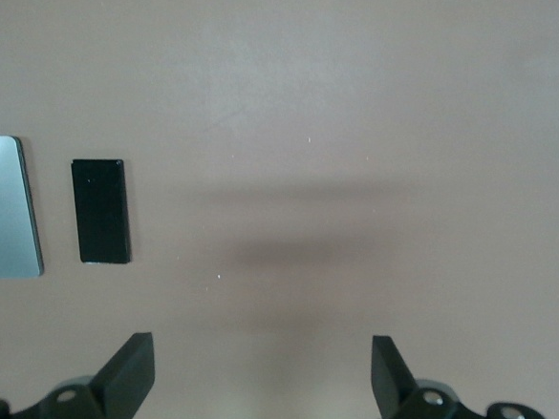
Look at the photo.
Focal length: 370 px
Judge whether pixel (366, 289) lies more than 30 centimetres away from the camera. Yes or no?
yes

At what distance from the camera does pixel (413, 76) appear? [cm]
51.2

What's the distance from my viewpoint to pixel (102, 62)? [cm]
51.1

